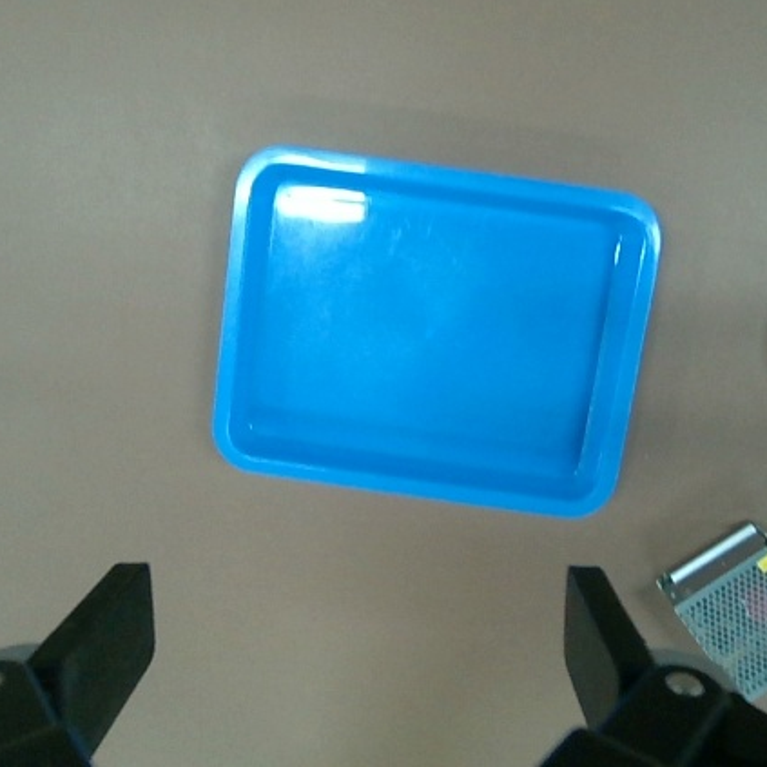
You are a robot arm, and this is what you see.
Operator: Right or left: which way to slide the gripper toward the blue tray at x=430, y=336?
Robot: right
Operator: how far do I still have to push forward to be even with the blue tray
Give it in meters.
Robot: 0.428 m
Operator: What's the image-vertical offset of the blue tray from the gripper's line in the wrist camera (meters)?
Robot: up: 0.028 m
